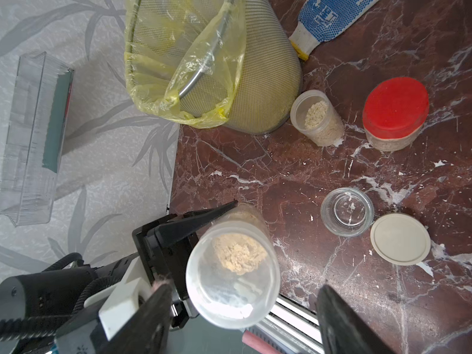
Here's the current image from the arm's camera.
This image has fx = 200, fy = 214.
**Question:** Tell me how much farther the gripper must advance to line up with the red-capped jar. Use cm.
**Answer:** 20.2 cm

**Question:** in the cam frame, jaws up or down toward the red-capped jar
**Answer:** Up

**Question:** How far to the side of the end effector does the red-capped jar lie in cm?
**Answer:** 19.2 cm right

